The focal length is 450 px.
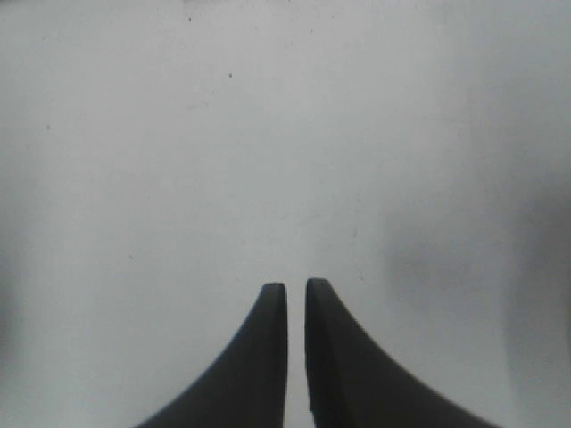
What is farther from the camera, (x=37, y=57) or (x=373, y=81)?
(x=37, y=57)

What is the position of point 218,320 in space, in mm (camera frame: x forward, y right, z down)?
(232, -35, 63)

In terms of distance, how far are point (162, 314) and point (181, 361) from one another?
0.026 meters

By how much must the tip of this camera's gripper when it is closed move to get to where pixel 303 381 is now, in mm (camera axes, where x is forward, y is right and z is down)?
(-36, 3, 3)

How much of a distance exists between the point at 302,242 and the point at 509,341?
0.105 metres

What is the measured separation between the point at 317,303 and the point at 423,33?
0.577 feet

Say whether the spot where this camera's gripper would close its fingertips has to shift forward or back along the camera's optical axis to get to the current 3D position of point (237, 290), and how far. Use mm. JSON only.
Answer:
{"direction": "forward", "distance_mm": 111}

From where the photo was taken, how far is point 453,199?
0.709 feet

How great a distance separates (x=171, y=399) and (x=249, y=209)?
0.106 meters

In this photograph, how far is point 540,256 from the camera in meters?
0.206

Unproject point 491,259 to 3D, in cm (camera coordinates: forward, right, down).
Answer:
(21.0, 9.6, 2.9)

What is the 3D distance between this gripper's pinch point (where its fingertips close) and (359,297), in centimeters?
10.7

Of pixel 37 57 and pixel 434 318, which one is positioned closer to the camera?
pixel 434 318

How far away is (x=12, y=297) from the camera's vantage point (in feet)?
0.838

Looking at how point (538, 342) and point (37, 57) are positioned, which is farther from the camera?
point (37, 57)

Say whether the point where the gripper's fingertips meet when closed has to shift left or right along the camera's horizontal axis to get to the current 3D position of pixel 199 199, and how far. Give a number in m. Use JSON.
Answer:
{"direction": "left", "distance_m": 0.047}

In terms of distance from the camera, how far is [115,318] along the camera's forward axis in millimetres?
243

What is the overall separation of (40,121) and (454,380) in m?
0.263

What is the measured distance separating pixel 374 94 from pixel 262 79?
6.0cm

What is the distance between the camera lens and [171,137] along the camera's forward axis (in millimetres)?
249

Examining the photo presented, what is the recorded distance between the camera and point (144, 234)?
245mm

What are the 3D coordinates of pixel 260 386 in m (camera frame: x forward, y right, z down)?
(0.071, -0.004, 0.030)

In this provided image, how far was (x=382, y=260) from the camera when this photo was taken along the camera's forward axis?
0.719 feet

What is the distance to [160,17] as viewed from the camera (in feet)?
0.849

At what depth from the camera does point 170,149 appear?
248mm
